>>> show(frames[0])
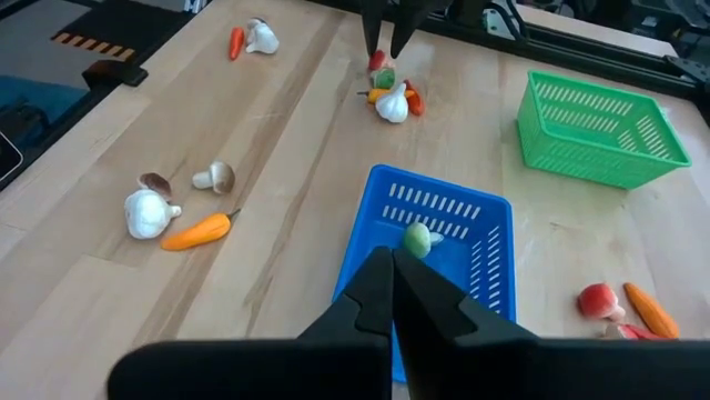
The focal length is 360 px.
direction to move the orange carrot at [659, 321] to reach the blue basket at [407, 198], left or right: left
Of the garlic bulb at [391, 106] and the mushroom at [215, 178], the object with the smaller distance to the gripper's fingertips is the mushroom.
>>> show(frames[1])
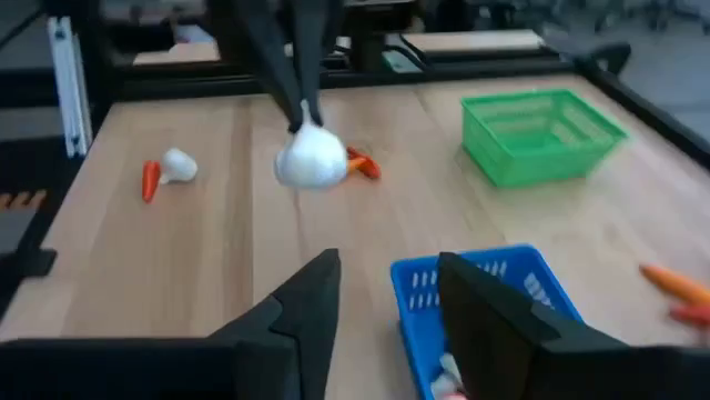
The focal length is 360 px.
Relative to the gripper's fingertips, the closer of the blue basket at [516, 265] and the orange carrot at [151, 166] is the blue basket.
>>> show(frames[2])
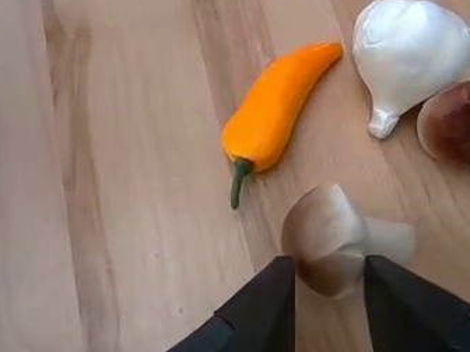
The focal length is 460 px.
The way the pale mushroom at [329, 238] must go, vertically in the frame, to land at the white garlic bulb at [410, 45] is up.
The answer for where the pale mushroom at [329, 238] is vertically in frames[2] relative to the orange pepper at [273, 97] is down.
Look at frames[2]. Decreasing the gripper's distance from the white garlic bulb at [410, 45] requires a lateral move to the right.
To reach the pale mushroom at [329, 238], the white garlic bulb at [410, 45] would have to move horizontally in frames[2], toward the left.
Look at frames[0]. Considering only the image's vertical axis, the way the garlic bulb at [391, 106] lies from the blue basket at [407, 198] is up.
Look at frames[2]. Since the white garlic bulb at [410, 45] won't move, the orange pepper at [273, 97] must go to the right in the image to meet it.
